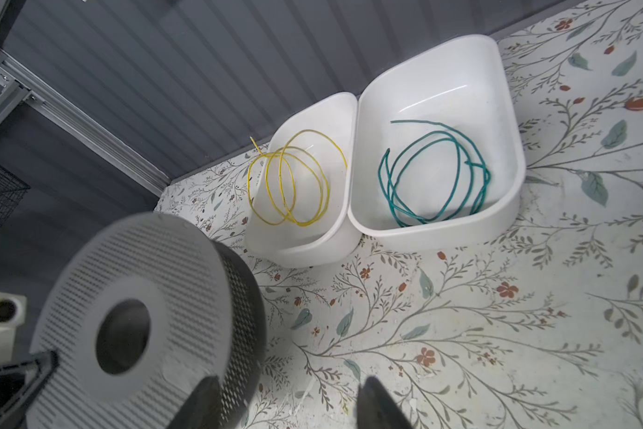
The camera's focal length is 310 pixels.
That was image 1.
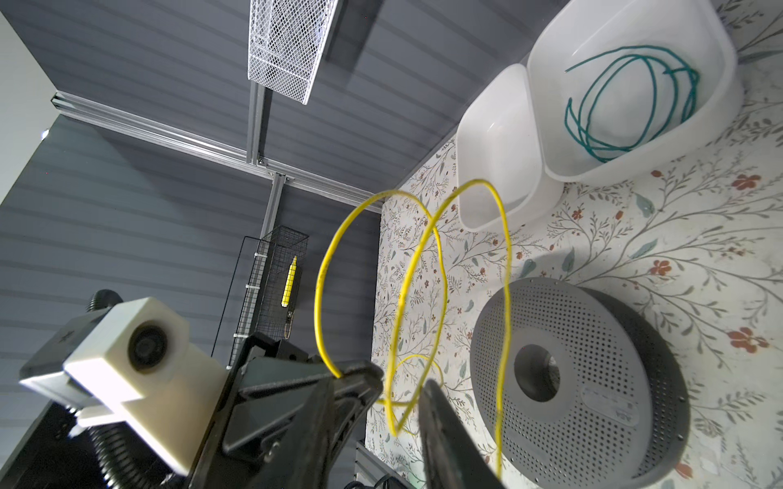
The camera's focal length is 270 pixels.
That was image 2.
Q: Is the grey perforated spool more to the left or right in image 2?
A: Right
